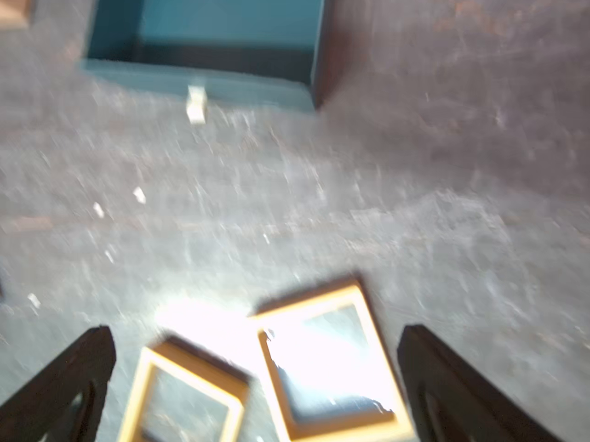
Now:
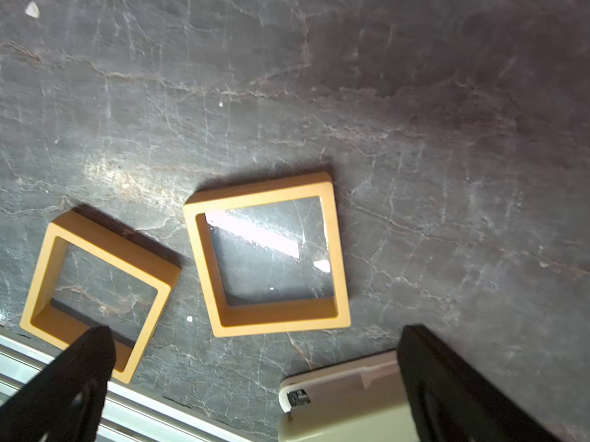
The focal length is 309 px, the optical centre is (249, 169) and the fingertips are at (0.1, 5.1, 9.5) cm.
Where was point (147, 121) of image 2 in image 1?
[214, 256]
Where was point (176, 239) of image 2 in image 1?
[243, 357]
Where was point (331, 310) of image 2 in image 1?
[389, 416]
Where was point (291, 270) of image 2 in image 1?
[346, 379]
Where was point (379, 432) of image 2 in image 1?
out of view
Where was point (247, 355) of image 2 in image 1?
out of view
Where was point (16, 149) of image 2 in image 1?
[121, 289]
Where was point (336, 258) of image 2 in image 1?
[381, 361]
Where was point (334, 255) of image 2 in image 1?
[378, 358]
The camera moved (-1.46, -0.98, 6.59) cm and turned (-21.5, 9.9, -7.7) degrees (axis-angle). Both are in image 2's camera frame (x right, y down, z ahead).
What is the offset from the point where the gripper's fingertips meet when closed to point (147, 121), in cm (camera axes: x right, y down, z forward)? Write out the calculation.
Same point in image 1: (214, 256)
Lens distortion: small
Without the rotation = (214, 256) rotated by (21.5, -9.9, 7.7) degrees = (156, 130)
Shift in x = 156 - 147 = 9 px, too small to triangulate
Depth by eye: about 19.6 cm
Right of the camera = (x - centre x) * depth / focal length = (147 - 249) * 19.6 / 309 = -6.5 cm
Down from the camera = (y - centre y) * depth / focal length = (121 - 169) * 19.6 / 309 = -3.0 cm
Offset = (right, down, depth) - fingertips = (-6.5, -3.0, 19.6) - (0.1, 5.1, 9.5) = (-6.6, -8.1, 10.1) cm
Between the fingers? no
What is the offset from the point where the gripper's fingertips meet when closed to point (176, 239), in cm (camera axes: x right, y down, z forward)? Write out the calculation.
Same point in image 1: (243, 357)
Lens distortion: small, but non-square pixels can throw off triangulation
Depth by eye: about 21.4 cm
Right of the camera: about -5.1 cm
Down from the camera: about 4.5 cm
Offset = (right, down, depth) - fingertips = (-5.1, 4.5, 21.4) - (0.1, 5.1, 9.5) = (-5.2, -0.6, 11.9) cm
Between the fingers? no
